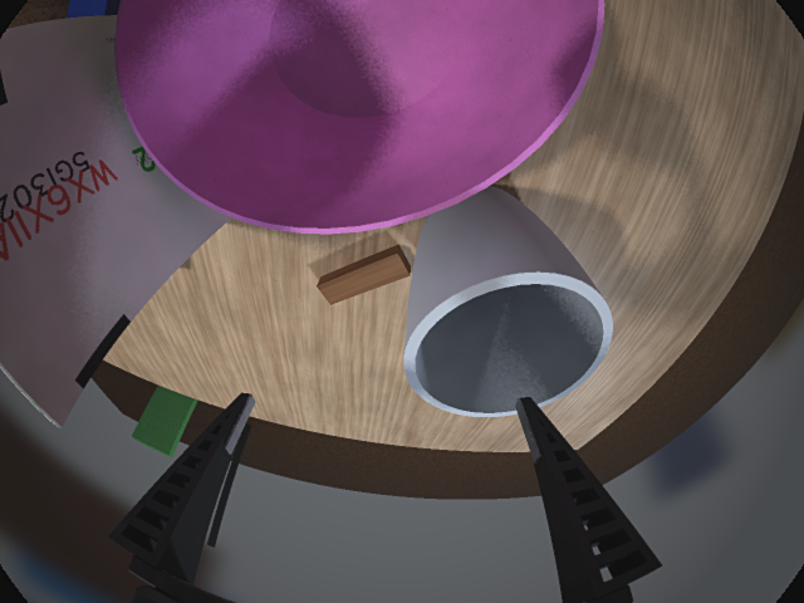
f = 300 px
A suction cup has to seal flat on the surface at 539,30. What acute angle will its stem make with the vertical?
72°
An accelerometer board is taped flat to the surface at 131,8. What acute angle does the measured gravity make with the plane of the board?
2°
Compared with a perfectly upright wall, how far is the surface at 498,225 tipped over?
2°
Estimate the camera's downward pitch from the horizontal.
50°
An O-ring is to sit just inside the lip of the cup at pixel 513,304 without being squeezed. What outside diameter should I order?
7.5 centimeters
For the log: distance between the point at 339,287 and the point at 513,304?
11.6 centimeters
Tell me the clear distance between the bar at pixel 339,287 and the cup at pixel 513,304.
1.1 centimeters
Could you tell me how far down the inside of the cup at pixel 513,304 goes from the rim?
9.7 centimeters
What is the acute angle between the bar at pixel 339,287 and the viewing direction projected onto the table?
60°
